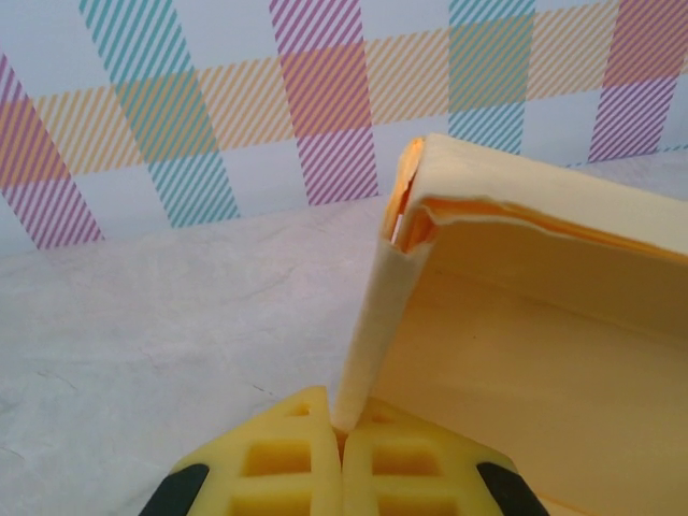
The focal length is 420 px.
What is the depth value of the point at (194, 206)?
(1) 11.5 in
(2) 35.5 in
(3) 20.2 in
3
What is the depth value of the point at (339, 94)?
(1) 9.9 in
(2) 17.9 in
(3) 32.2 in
2
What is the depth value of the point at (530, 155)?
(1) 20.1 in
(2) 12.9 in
1
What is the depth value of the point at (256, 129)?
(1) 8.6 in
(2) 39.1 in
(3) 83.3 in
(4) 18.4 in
4
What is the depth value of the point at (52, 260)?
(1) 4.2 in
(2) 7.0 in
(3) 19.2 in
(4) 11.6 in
3
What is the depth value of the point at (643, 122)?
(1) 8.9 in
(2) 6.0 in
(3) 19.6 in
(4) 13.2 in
3
